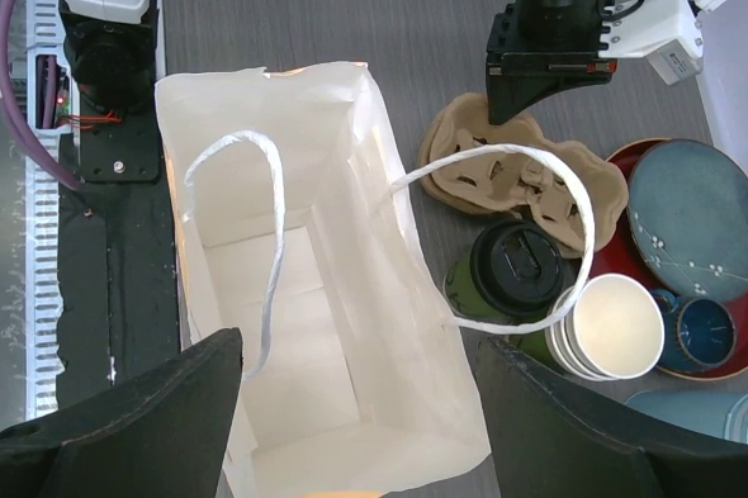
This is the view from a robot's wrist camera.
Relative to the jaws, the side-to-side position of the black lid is 13.4 cm to the right.
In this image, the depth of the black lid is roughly 43.2 cm.
